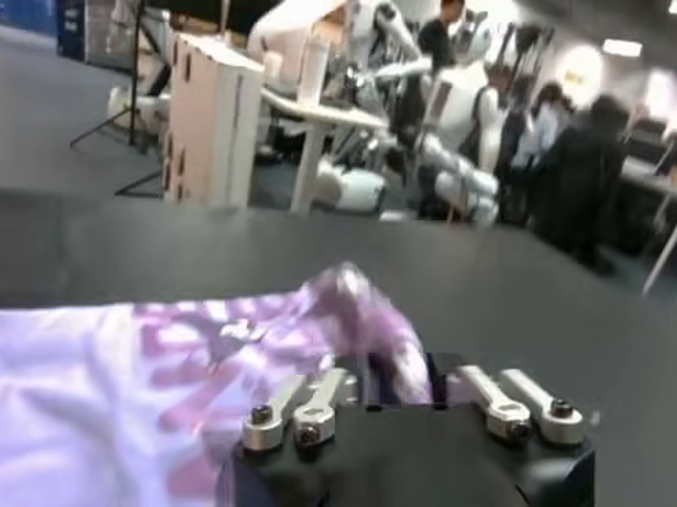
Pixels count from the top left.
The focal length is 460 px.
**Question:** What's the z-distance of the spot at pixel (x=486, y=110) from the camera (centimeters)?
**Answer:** About 178.4 cm.

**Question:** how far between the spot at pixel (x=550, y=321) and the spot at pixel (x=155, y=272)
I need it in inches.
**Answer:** About 15.5 in.

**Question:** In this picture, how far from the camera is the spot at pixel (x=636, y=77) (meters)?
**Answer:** About 4.386 m.

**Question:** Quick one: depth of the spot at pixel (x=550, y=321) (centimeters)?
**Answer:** About 47.2 cm.

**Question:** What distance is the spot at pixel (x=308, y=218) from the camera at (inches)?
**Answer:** About 22.2 in.

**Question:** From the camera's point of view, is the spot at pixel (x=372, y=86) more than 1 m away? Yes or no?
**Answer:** Yes.

